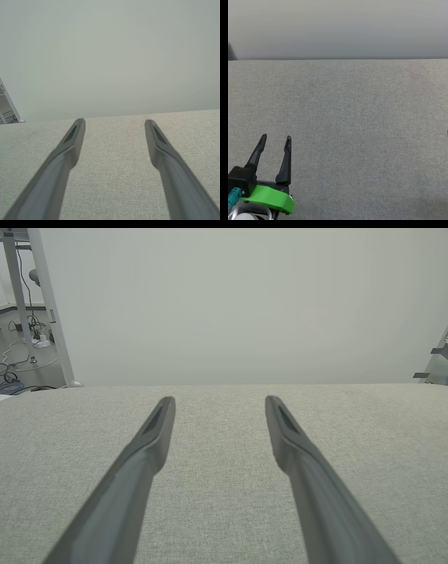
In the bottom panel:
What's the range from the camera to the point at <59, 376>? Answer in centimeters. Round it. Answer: 125 cm
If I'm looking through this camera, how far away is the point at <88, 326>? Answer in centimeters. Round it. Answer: 59 cm
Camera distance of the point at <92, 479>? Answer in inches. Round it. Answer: 10 in
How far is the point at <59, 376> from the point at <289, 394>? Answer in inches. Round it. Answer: 53 in
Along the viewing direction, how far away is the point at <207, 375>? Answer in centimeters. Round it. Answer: 71 cm
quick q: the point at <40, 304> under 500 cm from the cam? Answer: yes
